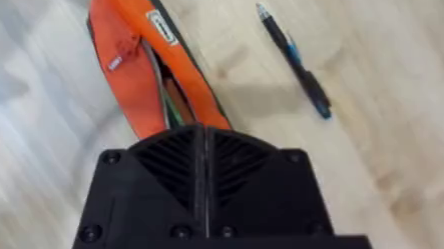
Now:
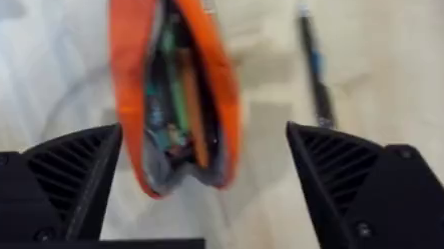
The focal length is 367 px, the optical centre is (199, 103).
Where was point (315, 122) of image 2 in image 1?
[309, 107]
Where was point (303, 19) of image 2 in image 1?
[265, 20]
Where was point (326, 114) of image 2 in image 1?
[317, 96]
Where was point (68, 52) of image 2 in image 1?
[72, 110]
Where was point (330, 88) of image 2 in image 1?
[312, 72]
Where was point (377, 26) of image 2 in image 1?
[336, 5]
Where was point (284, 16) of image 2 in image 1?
[248, 23]
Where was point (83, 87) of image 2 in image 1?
[93, 137]
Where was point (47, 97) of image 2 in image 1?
[65, 155]
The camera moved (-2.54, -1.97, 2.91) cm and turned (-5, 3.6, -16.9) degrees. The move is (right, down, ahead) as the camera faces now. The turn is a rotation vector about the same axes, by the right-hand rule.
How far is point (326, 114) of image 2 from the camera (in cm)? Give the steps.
In image 1: (317, 96)
Lens distortion: small
Without the rotation = (317, 96) rotated by (5, -3.6, 16.9) degrees = (294, 95)
Disparity in x = 294 - 326 = -32 px
Pixels from centre = 294 - 199 = 95 px
Depth = (focal length × move right - pixels from centre × move ahead) / disparity = (367 × (-2.54) - 95 × 2.91) / (-32) = (-932.18 - 276.45) / (-32) = -1208.63 / (-32) = 37.8 cm
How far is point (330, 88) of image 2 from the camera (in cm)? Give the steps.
In image 1: (312, 72)
Lens distortion: small
Without the rotation = (312, 72) rotated by (5, -3.6, 16.9) degrees = (297, 71)
Disparity in x = 297 - 330 = -33 px
Pixels from centre = 297 - 199 = 98 px
Depth = (focal length × move right - pixels from centre × move ahead) / disparity = (367 × (-2.54) - 98 × 2.91) / (-33) = (-932.18 - 285.18) / (-33) = -1217.36 / (-33) = 36.9 cm
